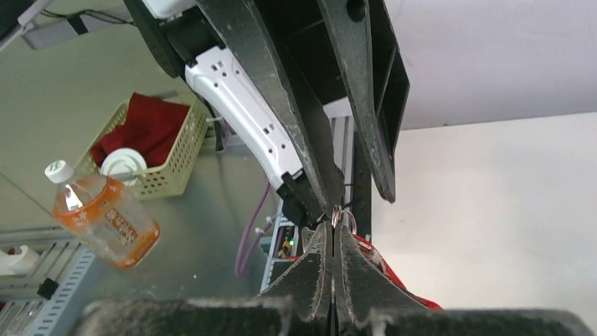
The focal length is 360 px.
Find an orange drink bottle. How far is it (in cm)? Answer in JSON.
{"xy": [105, 221], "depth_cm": 53.5}
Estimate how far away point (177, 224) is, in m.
0.661
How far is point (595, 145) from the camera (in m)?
0.620
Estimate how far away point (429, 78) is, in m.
0.714
